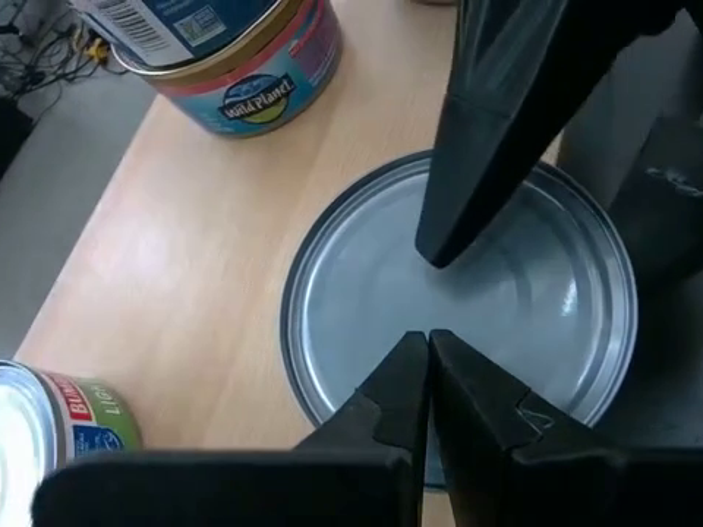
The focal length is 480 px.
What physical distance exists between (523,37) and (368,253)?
0.217ft

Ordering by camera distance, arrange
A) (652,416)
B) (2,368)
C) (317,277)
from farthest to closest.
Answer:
1. (652,416)
2. (2,368)
3. (317,277)

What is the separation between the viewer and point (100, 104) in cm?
196.8

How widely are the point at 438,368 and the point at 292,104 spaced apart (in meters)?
0.137

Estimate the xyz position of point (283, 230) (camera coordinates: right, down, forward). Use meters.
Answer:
(-0.025, -0.012, 0.179)

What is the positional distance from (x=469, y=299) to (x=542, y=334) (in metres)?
0.020

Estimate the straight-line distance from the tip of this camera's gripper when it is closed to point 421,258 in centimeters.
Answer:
2.8

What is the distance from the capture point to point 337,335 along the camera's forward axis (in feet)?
0.421

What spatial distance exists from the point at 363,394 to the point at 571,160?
0.280 metres

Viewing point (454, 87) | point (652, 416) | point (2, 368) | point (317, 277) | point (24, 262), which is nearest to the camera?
point (454, 87)

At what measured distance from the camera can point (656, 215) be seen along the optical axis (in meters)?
0.130

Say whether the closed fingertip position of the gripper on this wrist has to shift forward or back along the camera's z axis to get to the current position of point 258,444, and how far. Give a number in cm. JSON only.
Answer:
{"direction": "forward", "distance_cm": 4.5}

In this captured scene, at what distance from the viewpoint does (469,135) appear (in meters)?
0.099

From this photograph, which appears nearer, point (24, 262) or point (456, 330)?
point (456, 330)

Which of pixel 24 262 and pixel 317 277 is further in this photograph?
pixel 24 262

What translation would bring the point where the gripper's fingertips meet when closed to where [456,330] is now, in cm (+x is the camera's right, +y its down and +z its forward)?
(0.8, -0.3, 0.9)

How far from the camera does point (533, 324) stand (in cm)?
11.2

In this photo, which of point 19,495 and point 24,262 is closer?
point 19,495

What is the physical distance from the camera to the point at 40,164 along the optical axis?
197.4 centimetres

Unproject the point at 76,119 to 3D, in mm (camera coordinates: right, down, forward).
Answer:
(-1107, -584, 1995)

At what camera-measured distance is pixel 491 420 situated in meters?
0.064

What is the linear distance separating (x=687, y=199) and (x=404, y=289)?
8.3cm

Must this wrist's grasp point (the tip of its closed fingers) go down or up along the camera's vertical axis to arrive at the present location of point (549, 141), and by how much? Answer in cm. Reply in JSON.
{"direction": "up", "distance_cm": 4.4}

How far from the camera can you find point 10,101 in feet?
6.979

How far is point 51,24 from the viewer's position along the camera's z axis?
235.3cm

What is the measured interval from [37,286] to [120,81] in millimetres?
869

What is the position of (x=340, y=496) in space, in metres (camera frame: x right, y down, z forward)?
(-0.001, 0.017, 0.035)
